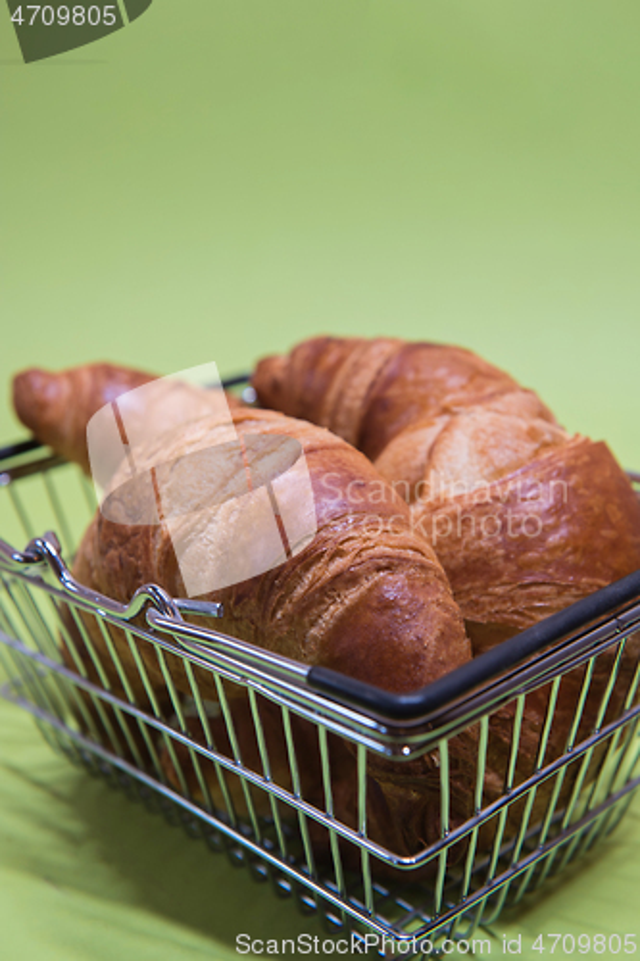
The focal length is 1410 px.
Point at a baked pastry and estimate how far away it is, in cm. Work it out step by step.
Pixel: (293, 602)
Edges: (77, 402), (469, 767)
Size in pixels = √((469 − 77)² + (767 − 402)²) = 536 px
Physical size ≈ 12.1 cm
Distance = focal length × physical size / size in pixels = 1410 × 12.1 / 536 = 31.8 cm
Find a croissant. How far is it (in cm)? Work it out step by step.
Pixel: (379, 387)
Edges: (252, 383), (548, 410)
Size in pixels = √((548 − 252)² + (410 − 383)²) = 297 px
Physical size ≈ 9.1 cm
Distance = focal length × physical size / size in pixels = 1410 × 9.1 / 297 = 43.2 cm
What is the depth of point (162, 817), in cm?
39.1
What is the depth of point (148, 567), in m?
0.338
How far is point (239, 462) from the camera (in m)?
0.336
